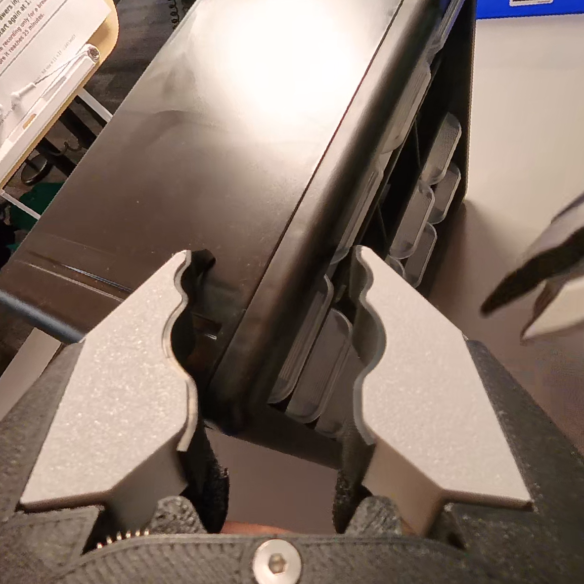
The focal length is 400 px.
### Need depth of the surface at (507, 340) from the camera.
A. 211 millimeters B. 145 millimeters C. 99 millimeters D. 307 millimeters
D.

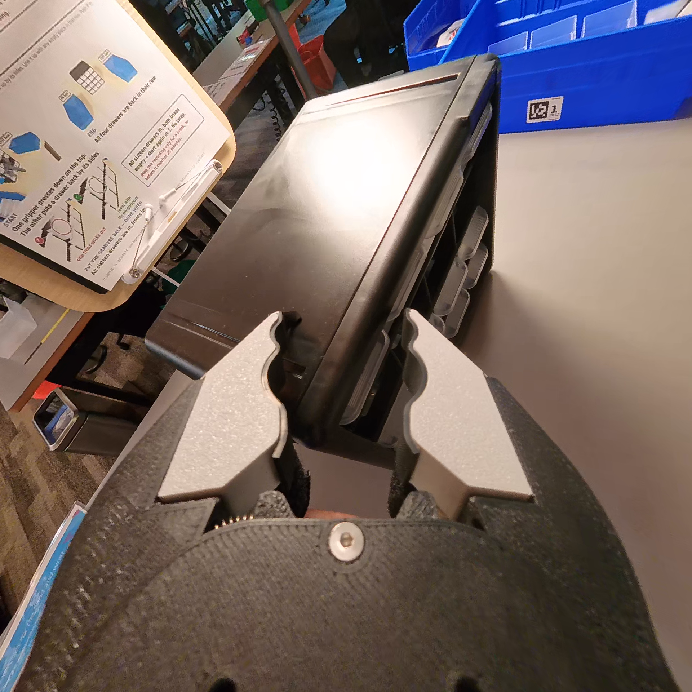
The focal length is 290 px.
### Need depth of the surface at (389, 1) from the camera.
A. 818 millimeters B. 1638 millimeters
B.

